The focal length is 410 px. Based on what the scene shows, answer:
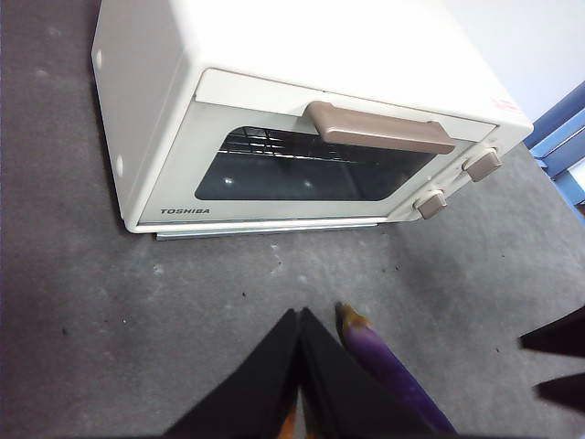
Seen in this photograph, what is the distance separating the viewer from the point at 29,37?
1.412 feet

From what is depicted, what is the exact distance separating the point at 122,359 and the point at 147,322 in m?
0.033

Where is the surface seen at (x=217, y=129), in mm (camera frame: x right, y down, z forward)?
(-52, -58, 264)

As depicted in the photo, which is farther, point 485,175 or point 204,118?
point 485,175

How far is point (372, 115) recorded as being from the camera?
0.295 m

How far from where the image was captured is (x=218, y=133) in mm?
269

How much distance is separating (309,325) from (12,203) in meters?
0.321

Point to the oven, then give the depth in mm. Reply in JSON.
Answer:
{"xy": [302, 120], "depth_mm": 285}

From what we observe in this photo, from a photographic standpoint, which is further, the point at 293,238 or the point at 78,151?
the point at 293,238

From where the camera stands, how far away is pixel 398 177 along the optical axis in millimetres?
430

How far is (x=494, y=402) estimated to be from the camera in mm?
478

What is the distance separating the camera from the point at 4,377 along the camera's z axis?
26.5 centimetres

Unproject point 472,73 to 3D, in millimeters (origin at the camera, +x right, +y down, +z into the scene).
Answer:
(171, -145, 414)

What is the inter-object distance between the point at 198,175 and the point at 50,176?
0.151m

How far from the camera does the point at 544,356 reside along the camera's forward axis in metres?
0.576

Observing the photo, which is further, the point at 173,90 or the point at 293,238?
the point at 293,238

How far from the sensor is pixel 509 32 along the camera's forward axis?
1155 millimetres

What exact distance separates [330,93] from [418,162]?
0.179 meters
